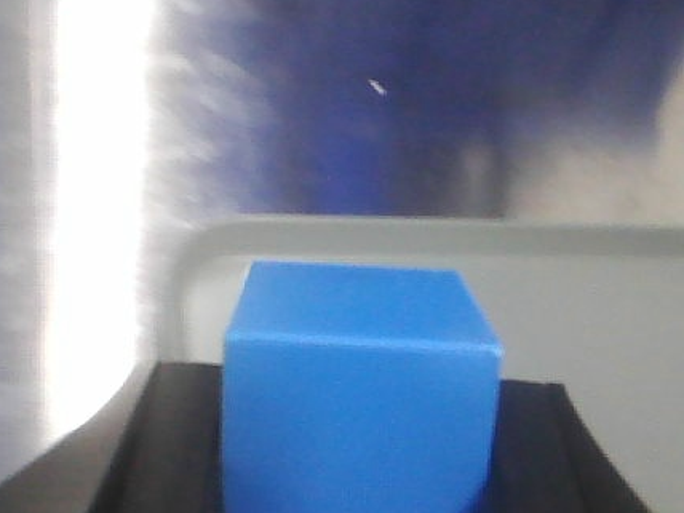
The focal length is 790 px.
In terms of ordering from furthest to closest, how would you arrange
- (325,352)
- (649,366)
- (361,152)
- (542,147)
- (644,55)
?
(644,55)
(542,147)
(361,152)
(649,366)
(325,352)

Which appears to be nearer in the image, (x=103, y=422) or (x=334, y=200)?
(x=103, y=422)

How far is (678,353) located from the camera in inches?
13.97

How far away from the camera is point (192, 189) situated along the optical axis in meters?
0.337

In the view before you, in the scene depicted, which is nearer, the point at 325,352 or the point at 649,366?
the point at 325,352

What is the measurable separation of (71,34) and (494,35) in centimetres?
23.1

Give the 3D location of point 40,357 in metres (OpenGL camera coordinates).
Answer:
(-0.105, -0.035, -0.279)

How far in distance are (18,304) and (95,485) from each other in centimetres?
22.5

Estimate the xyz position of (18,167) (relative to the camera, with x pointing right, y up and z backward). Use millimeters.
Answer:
(-129, 36, -318)

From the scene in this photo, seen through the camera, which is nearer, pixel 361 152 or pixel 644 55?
pixel 361 152

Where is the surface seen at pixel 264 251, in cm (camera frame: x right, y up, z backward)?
(-3.0, 0.2, -31.3)

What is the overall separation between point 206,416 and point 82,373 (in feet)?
0.628

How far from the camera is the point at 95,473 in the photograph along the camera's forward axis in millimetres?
84

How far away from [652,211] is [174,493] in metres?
0.372

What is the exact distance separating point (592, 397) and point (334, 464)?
0.826 ft

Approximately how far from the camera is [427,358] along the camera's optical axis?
0.314 feet

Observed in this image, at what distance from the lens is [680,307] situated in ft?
1.213

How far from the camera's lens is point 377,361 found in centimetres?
9.5

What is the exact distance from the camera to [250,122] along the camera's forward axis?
0.367m

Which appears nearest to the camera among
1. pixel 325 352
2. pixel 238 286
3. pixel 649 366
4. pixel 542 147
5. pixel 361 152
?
pixel 325 352

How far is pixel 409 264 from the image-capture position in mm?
331

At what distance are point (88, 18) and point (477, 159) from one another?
197 mm

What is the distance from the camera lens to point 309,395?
9.7 centimetres
